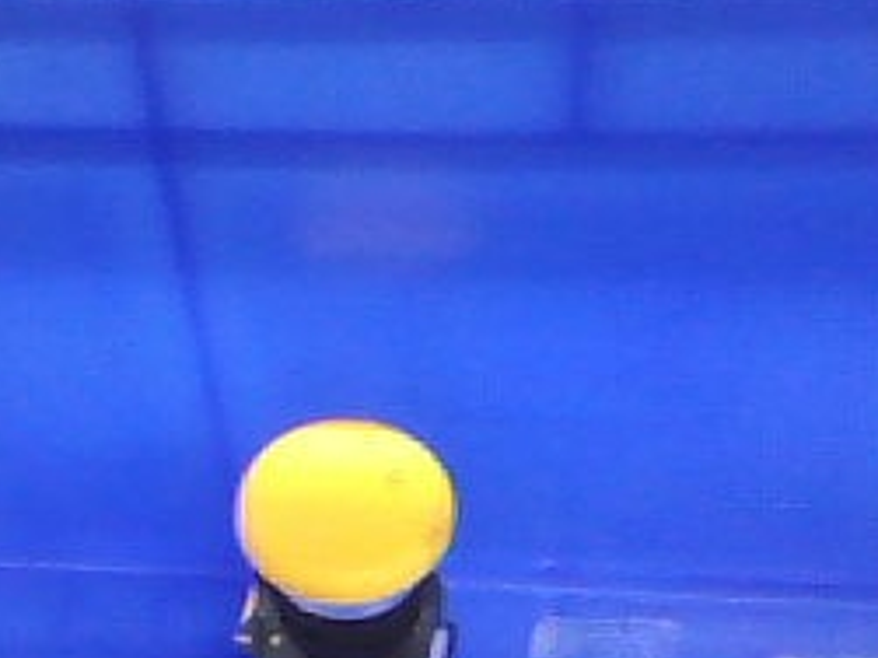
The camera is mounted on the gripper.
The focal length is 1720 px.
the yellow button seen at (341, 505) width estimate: 3.8 cm
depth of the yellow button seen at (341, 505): 30.2 cm
